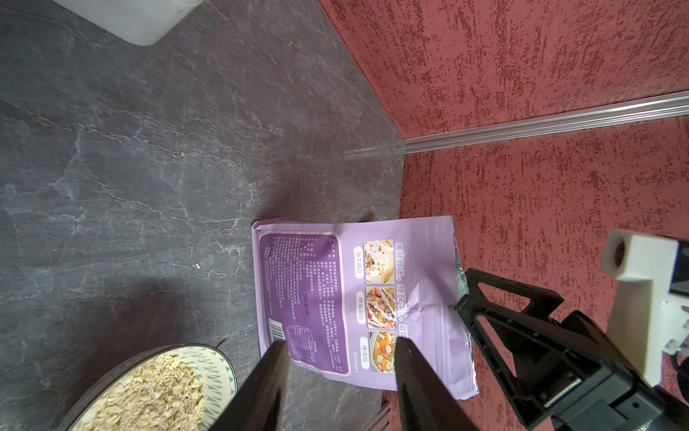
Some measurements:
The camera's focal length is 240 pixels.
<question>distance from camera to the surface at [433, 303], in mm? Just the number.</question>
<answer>223</answer>
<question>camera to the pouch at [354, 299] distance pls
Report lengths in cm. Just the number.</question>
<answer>24.2</answer>
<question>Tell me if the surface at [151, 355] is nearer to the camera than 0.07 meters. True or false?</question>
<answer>False</answer>
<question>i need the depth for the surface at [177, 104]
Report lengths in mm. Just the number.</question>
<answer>227</answer>
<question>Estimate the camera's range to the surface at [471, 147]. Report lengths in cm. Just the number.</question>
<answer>72.6</answer>
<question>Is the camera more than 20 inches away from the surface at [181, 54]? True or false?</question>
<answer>False</answer>
